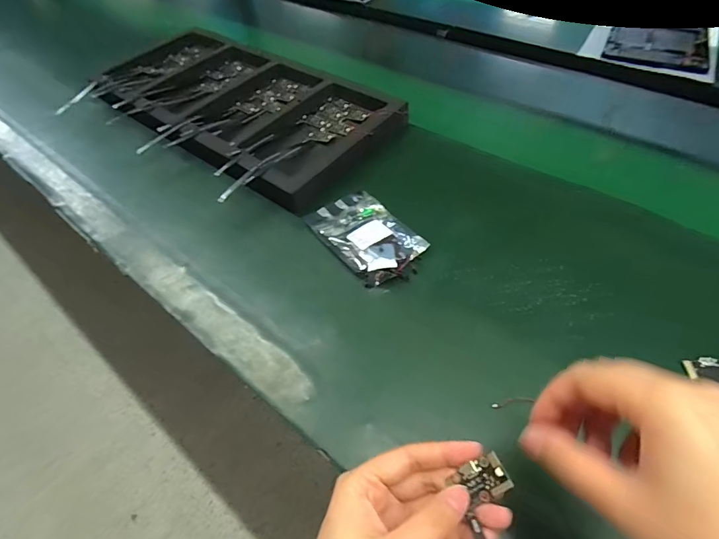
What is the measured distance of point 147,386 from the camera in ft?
3.801

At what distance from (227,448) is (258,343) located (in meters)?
0.752

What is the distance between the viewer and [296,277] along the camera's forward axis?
401mm

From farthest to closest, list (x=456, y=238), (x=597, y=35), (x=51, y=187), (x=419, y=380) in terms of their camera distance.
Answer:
1. (x=597, y=35)
2. (x=51, y=187)
3. (x=456, y=238)
4. (x=419, y=380)

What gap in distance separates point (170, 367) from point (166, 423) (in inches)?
6.95

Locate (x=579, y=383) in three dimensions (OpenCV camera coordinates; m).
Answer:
(0.110, 0.057, 0.199)

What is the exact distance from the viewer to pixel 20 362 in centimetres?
117.8

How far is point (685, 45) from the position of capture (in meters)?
0.689

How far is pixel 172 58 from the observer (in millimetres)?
747

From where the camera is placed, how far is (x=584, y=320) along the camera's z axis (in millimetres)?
347

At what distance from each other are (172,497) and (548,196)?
102.7cm

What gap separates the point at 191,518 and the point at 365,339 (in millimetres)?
829

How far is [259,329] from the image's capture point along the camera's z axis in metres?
0.369

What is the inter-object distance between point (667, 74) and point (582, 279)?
490 millimetres

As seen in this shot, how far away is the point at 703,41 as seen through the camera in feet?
2.285

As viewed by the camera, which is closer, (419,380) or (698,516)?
(698,516)

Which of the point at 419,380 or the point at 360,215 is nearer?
the point at 419,380

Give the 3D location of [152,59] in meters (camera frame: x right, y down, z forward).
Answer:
(-0.375, -0.379, 0.718)

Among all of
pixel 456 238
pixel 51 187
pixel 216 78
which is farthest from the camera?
pixel 216 78

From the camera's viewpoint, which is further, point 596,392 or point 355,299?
point 355,299

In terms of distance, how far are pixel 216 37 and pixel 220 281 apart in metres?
0.578

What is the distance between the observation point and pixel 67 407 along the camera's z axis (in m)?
1.085

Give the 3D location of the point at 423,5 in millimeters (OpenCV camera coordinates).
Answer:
(246, -1009, 1517)
